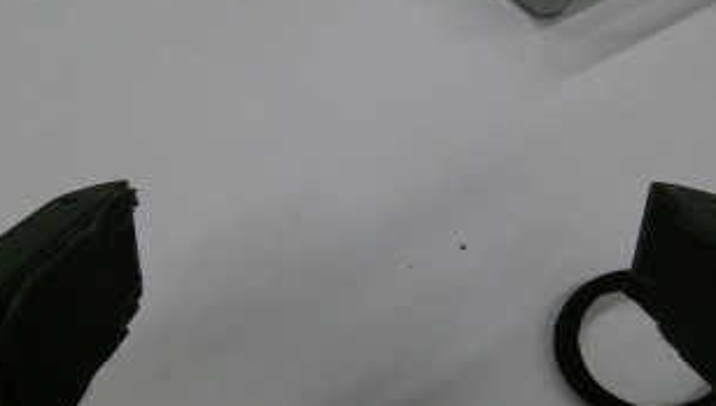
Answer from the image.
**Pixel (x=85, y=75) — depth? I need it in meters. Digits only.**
0.205

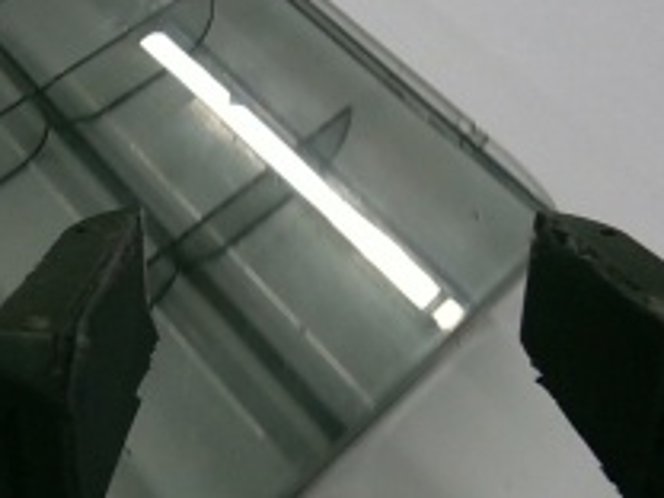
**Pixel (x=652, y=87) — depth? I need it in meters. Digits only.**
0.226

